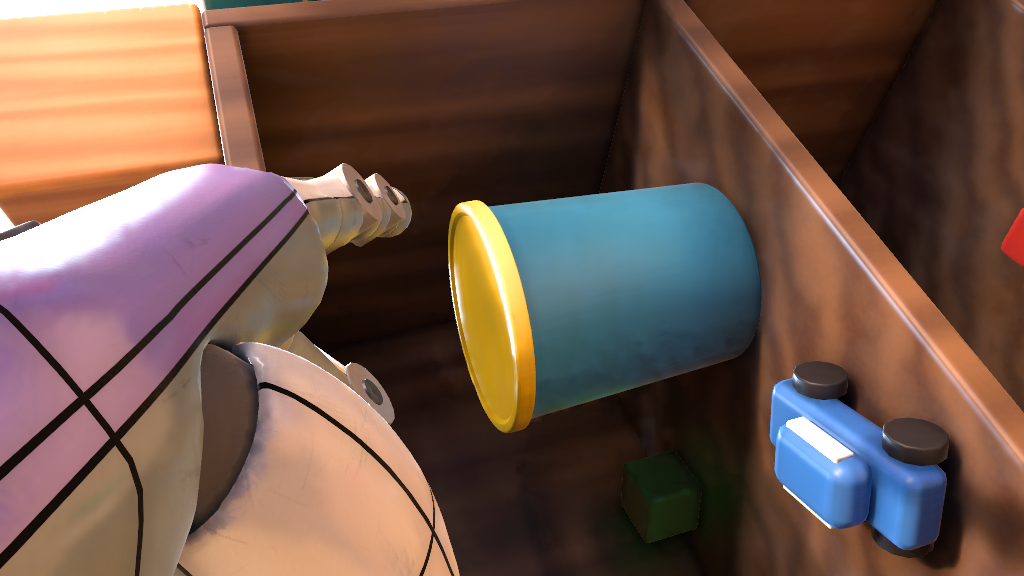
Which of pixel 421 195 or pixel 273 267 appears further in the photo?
pixel 421 195

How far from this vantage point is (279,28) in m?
0.41

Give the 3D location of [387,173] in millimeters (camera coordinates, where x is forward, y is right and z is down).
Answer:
(514, -81, -74)

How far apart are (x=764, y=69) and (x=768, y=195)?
19.6 cm

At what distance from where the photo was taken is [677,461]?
21.26 inches

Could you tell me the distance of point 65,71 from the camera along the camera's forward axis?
37.5 centimetres

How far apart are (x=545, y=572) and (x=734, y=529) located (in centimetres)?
13.0

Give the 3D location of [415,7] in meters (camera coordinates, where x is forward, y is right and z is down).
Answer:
(0.431, -0.052, -0.152)

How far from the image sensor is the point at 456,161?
52.6 centimetres

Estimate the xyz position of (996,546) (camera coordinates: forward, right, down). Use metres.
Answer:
(0.300, 0.183, 0.098)

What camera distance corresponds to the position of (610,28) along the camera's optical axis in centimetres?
48.3

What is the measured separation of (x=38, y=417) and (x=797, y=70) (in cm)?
58.1

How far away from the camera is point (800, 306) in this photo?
0.39 metres

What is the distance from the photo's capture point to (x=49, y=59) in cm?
37.6

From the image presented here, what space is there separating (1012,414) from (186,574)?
303mm

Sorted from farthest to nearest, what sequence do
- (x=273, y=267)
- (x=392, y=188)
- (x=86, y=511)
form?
(x=392, y=188) > (x=273, y=267) > (x=86, y=511)

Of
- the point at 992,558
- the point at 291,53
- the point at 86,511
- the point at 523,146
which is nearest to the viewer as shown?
the point at 86,511

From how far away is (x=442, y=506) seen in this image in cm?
55.7

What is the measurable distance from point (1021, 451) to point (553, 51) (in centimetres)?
32.4

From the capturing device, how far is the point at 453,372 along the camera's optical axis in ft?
2.06

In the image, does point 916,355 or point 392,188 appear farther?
point 916,355

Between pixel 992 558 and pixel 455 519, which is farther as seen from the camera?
pixel 455 519

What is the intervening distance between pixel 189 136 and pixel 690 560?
1.369ft
